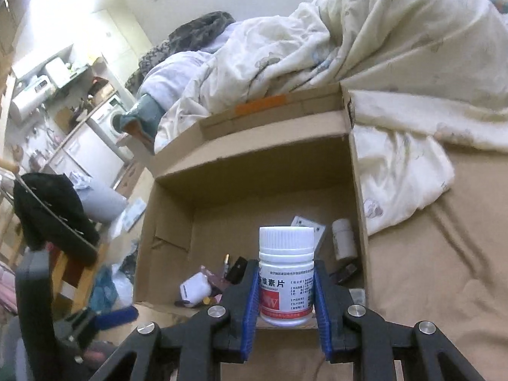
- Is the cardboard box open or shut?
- Open
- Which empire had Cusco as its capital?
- The Inca Empire
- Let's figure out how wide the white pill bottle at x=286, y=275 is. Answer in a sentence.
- A grasp on the white pill bottle at x=286, y=275 requires a jaw opening of about 2.6 centimeters.
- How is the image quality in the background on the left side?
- Somewhat blurry, with a bright overexposed area
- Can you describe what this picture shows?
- A black gripper with blue fingertips holds a small white bottle with a red and white label in front of a cardboard box of small items, with rumpled bedding behind it and a cluttered room to the left.
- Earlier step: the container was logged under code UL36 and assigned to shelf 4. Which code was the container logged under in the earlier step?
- The container was logged under code UL36.
